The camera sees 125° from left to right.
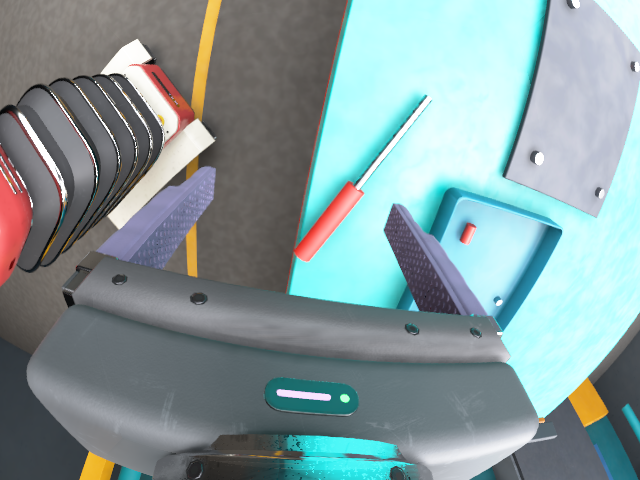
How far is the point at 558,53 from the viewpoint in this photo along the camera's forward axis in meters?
0.213

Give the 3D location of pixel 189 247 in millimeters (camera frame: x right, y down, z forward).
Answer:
(-596, 34, 1249)

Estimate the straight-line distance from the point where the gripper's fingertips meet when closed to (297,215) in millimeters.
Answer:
1000

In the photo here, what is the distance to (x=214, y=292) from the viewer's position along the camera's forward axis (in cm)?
7.3

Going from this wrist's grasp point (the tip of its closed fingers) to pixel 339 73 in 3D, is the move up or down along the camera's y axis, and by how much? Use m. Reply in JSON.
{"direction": "up", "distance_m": 0.131}

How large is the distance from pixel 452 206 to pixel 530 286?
0.707 feet

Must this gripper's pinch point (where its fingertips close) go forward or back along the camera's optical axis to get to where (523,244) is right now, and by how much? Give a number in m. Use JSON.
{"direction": "forward", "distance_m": 0.147}

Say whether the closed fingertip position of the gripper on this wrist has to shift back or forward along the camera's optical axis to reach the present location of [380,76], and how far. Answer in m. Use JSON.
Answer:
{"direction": "forward", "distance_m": 0.046}

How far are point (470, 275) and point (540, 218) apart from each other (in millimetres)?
128

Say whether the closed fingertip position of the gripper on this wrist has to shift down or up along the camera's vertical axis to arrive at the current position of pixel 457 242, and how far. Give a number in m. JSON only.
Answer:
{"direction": "down", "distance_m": 0.032}

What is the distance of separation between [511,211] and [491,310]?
0.663 feet

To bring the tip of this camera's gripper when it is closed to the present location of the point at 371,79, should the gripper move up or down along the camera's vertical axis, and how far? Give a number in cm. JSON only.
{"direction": "up", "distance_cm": 12.8}

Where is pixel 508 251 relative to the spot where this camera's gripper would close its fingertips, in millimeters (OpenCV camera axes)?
(280, 45, 152)

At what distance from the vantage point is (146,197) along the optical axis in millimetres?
964

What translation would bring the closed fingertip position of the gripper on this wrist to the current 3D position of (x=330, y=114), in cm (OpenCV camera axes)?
(2.3, -9.5, 6.5)

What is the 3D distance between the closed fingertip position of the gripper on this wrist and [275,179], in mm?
950

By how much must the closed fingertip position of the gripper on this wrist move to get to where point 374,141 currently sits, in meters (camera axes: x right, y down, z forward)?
(0.068, -0.072, 0.079)

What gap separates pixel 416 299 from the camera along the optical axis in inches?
5.76

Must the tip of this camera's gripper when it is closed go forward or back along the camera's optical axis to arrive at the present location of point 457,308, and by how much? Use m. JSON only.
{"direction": "back", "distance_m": 0.096}

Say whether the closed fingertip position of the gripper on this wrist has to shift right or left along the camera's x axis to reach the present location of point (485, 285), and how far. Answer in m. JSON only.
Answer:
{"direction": "right", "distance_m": 0.259}
